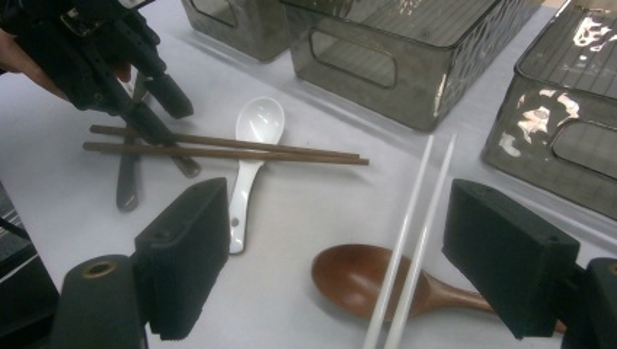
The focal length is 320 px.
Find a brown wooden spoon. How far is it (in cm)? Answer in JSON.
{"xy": [349, 265], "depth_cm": 18.0}
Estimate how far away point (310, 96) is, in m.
0.301
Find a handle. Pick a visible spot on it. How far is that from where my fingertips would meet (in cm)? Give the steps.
Where the fingertips would meet: pixel (333, 193), depth ≈ 11.2 cm
Handle: pixel (249, 166), depth ≈ 24.2 cm
Forward = object depth - fingertip depth = 24.2 - 11.2 = 13.0 cm
Right of the fingertips ≈ -5.3 cm
Down from the fingertips ≈ -1.3 cm
Distance = √(forward² + right² + down²) = √(13.0² + (-5.3)² + (-1.3)²) = 14.1 cm
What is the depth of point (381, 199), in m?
0.223
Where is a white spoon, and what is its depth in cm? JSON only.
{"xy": [259, 125], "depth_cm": 26.8}
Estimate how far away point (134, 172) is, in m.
0.272
